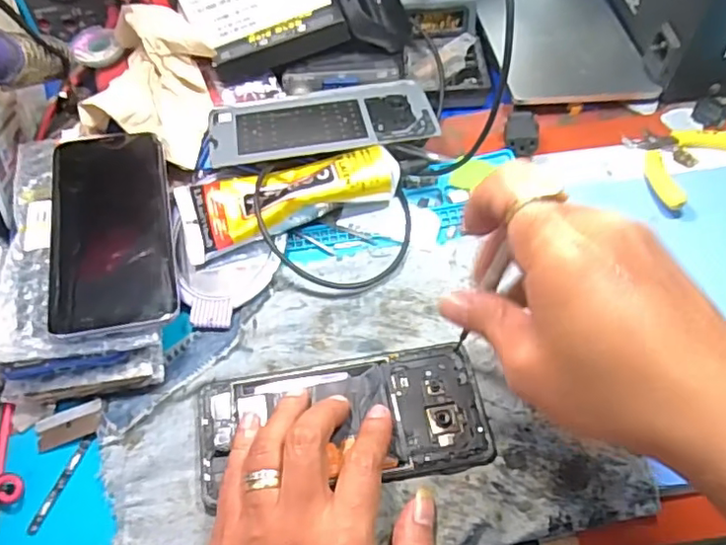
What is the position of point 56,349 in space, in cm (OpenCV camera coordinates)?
(-17.3, 4.3, 33.6)

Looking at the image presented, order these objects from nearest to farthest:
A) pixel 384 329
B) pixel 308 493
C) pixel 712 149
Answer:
pixel 308 493 < pixel 384 329 < pixel 712 149

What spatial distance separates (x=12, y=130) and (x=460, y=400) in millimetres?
358

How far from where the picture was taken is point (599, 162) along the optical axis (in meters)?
0.456

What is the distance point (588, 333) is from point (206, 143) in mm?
307

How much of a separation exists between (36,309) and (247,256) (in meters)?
0.130

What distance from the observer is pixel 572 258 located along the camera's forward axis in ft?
0.756

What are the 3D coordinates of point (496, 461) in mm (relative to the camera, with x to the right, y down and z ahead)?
(74, 105, 331)

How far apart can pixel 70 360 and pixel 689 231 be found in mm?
399

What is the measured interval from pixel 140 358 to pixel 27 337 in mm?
63

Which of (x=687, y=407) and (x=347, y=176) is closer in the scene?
(x=687, y=407)

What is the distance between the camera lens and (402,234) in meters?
0.415

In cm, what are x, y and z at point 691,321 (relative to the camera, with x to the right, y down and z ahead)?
(12.3, 1.9, 22.9)

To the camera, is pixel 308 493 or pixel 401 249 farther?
pixel 401 249

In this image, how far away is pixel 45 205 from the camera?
393 millimetres

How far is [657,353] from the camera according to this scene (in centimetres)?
22.1

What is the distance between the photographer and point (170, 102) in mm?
444

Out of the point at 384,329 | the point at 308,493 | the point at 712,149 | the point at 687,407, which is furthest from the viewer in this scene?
the point at 712,149

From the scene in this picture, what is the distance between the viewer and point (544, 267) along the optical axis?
23.7cm

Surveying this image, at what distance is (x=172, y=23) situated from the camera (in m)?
0.444

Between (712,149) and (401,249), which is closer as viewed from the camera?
(401,249)

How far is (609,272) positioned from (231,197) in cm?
25.8

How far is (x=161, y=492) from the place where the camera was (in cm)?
32.5
